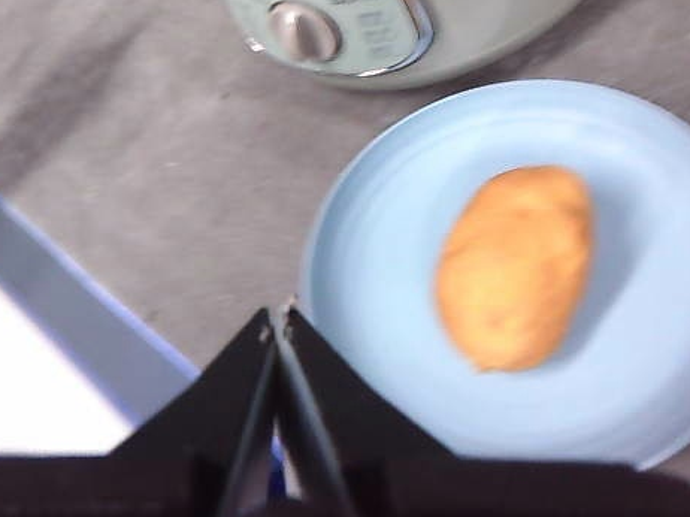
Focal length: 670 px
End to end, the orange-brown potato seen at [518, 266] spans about 3.5 in.
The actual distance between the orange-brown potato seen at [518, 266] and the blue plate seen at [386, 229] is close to 3.9 in.
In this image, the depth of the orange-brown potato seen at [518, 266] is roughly 10.8 in.
